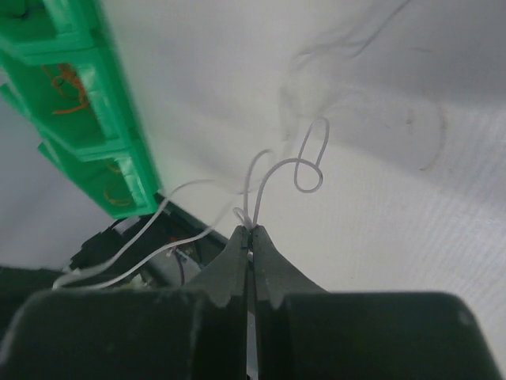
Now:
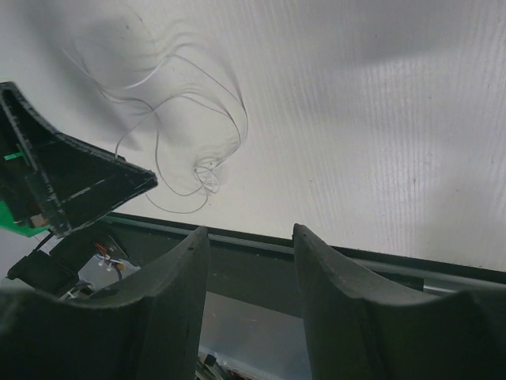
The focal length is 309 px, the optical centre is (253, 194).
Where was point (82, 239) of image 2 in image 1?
[159, 228]
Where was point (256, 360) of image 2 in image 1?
out of view
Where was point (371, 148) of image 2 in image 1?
out of view
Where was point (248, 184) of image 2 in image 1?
hidden
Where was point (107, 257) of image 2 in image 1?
[174, 247]
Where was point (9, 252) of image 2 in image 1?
[72, 196]
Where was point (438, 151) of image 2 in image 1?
out of view
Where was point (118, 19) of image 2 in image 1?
[400, 107]
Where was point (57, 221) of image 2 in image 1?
moved
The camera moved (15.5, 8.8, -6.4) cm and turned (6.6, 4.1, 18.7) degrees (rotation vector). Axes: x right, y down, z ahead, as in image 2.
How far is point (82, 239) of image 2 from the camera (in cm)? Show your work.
In image 1: (159, 228)
Lens distortion: small
With the camera's turn undone = (159, 228) rotated by (-6.6, -4.1, -18.7) degrees = (155, 299)
Parallax in x = 155 - 82 = 73 px
Pixels from centre = 155 - 253 = -98 px
Depth = (focal length × move right - pixels from centre × move ahead) / parallax = (309 × 15.5 - (-98) × (-6.4)) / 73 = (4789.5 - 627.2) / 73 = 4162.3 / 73 = 57.0 cm
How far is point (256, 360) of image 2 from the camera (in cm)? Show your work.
In image 1: out of view, so can't triangulate
Depth by eye ≈ 68.0 cm
